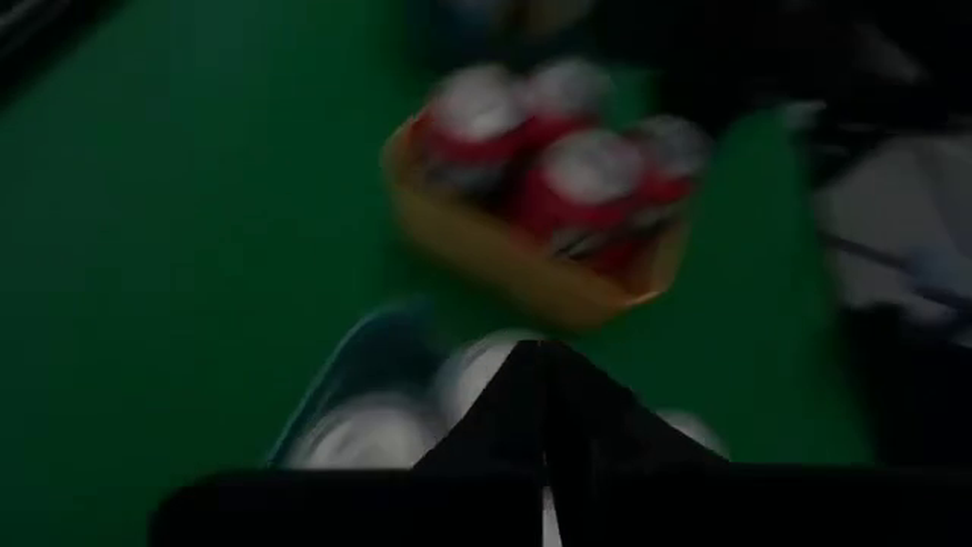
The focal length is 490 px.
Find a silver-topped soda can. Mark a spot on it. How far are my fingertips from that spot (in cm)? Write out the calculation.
Where the fingertips would meet: pixel (535, 364), depth ≈ 11.0 cm
Silver-topped soda can: pixel (467, 128), depth ≈ 28.1 cm
Forward = object depth - fingertip depth = 28.1 - 11.0 = 17.1 cm
Right of the fingertips ≈ -2.3 cm
Down from the fingertips ≈ -10.5 cm
Total distance = √(forward² + right² + down²) = √(17.1² + (-2.3)² + (-10.5)²) = 20.2 cm
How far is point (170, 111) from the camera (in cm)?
38.1
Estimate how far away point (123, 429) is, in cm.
27.3
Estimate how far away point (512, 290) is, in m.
0.360
